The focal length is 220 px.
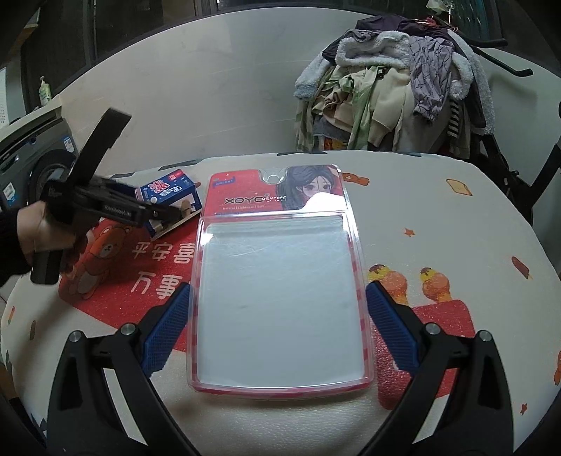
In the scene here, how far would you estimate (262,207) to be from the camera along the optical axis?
0.139 metres

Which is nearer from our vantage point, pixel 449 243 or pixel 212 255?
pixel 212 255

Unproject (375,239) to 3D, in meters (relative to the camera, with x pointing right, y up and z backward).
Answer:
(0.093, -0.014, -0.198)

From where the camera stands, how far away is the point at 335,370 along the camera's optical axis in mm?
87

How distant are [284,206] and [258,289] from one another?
55 mm

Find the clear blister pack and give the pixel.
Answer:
(280, 280)

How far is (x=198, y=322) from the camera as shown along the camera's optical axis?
104 mm

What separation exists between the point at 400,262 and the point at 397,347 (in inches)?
4.77

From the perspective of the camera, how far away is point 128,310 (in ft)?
0.522

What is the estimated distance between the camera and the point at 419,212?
21.9 centimetres

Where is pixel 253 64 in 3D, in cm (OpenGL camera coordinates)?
(-12.3, 72.1, -76.7)

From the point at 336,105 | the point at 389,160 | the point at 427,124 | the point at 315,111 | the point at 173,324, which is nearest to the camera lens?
the point at 173,324

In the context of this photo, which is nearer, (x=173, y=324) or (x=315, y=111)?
(x=173, y=324)

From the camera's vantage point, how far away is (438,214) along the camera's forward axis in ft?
0.692

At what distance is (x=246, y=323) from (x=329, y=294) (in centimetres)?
4.6

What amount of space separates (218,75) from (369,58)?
650 mm

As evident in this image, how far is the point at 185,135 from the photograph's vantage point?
923 mm

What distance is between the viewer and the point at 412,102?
0.418m
